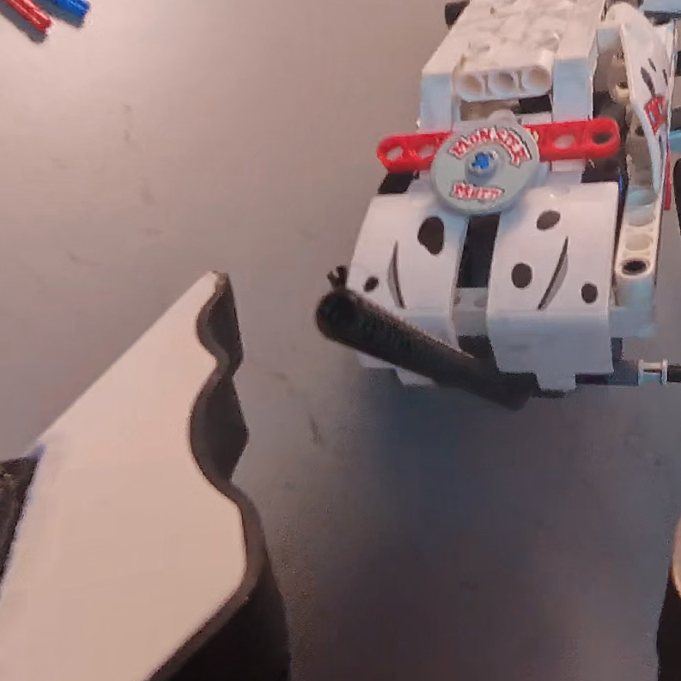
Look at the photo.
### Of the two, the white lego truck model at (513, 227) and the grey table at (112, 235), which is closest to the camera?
The white lego truck model

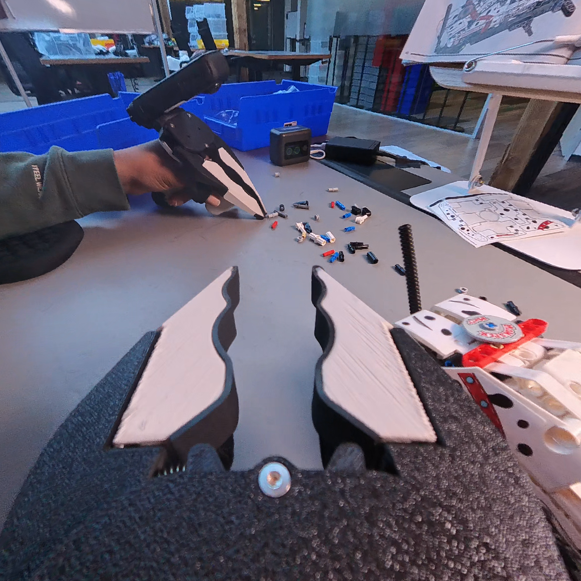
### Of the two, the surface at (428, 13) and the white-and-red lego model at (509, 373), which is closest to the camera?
The white-and-red lego model at (509, 373)

